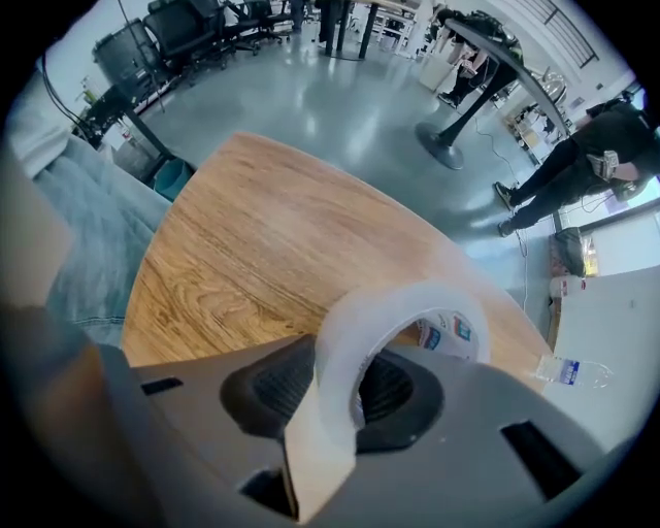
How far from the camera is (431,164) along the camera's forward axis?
2.629 feet

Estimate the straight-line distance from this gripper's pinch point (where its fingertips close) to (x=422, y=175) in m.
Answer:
1.01

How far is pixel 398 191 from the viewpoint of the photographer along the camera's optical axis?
0.72 metres

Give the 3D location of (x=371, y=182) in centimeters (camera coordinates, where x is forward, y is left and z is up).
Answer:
(71.0, -20.7, 38.0)

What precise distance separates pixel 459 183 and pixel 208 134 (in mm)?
1637

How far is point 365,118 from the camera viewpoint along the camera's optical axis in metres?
0.79

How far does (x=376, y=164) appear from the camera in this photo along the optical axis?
0.73 meters

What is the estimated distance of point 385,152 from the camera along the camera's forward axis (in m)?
0.76

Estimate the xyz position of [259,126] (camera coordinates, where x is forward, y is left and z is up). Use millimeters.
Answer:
(682, 404, 758)

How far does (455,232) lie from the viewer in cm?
74.1

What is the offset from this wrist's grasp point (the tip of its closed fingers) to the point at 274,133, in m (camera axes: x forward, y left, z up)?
(0.580, 0.294, 0.738)

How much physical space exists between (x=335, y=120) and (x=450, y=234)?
37.40 inches

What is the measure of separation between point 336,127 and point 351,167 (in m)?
0.32

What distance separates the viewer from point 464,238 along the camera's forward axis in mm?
747

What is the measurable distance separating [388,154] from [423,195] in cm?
30.8

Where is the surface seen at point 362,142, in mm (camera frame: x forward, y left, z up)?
(747, -184, 654)

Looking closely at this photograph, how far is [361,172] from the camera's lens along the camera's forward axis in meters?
0.71

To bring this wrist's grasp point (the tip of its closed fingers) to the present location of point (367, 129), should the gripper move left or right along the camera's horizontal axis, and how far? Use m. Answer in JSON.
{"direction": "right", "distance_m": 0.238}

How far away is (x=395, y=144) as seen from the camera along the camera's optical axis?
782 millimetres

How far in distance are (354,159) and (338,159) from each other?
83 millimetres

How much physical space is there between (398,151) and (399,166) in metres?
0.13
